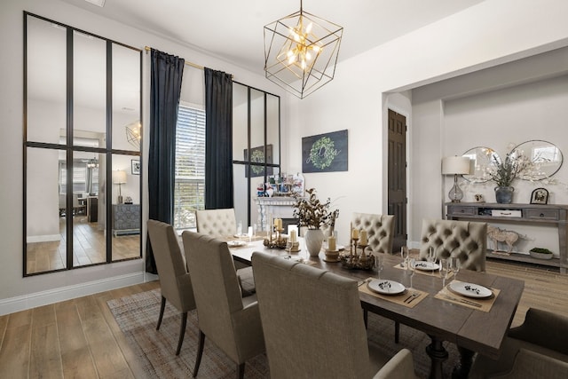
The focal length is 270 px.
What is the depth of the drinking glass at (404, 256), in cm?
177.1
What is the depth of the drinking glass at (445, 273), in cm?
153.2
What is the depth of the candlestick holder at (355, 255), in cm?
181.6
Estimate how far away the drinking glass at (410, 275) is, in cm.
154.2
